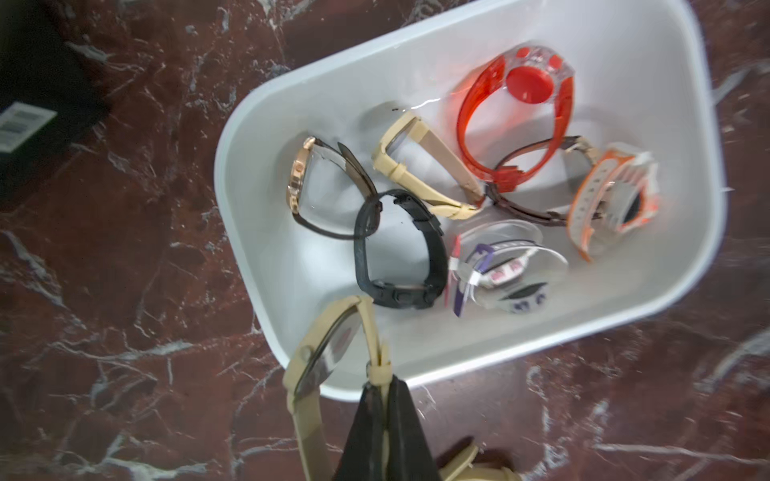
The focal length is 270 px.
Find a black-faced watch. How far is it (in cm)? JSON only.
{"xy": [394, 296], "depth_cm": 16.2}
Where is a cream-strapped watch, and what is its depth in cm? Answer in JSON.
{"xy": [447, 207], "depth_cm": 17.0}
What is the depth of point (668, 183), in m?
0.149
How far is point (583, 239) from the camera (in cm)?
16.6
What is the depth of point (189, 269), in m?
0.210
